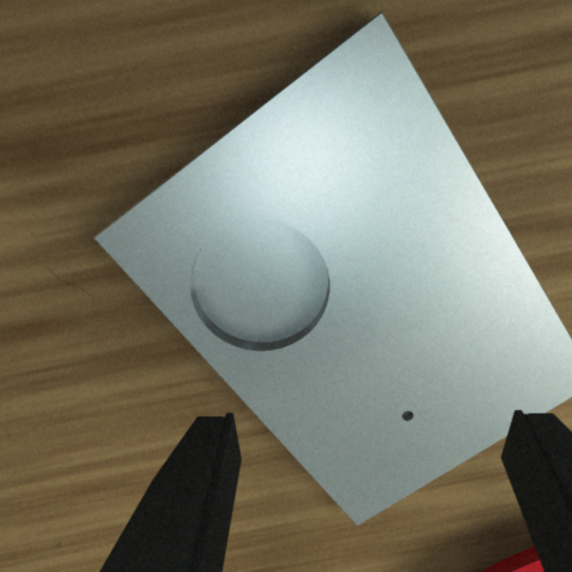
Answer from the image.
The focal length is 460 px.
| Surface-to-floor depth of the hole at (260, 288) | 0.7 centimetres |
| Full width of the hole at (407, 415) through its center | 0.4 centimetres |
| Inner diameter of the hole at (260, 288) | 4.7 centimetres |
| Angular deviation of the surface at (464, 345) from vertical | 90 degrees |
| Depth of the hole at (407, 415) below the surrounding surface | 0.4 centimetres |
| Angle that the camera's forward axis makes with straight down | 18 degrees |
